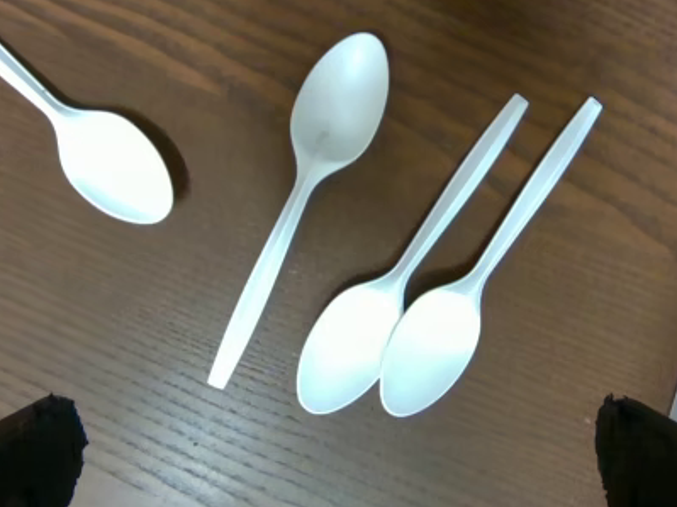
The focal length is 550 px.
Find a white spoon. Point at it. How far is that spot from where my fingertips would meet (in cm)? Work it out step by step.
Where the fingertips would meet: at (327, 428), depth ≈ 9.5 cm
White spoon: at (436, 333), depth ≈ 23.9 cm
Ahead = object depth - fingertip depth = 23.9 - 9.5 = 14.4 cm
Right of the fingertips ≈ 4.6 cm
Down from the fingertips ≈ 1.0 cm
Straight-line distance = sqrt(ahead^2 + right^2 + down^2) = sqrt(14.4^2 + 4.6^2 + 1.0^2) = 15.1 cm
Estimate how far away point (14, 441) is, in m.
0.077
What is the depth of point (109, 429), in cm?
24.7
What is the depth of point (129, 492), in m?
0.247
